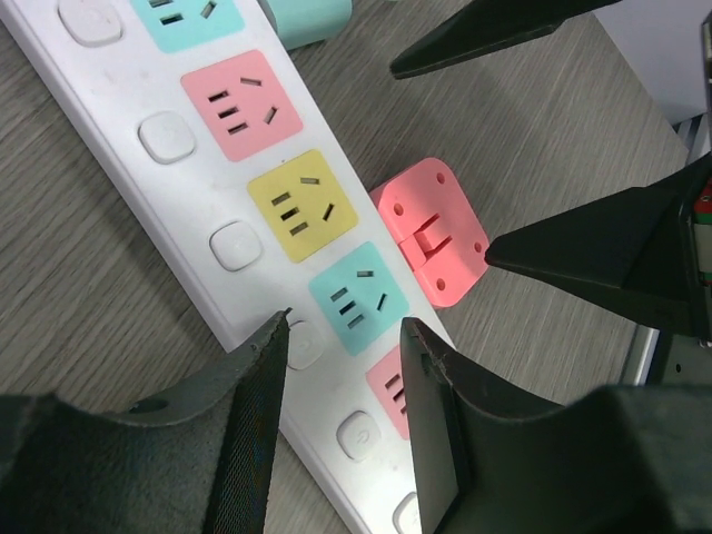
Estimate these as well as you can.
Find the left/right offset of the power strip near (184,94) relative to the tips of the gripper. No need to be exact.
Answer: 5 cm left
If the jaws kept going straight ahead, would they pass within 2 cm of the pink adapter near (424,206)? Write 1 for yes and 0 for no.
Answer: 0
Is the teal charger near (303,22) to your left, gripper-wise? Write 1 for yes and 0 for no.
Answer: 1
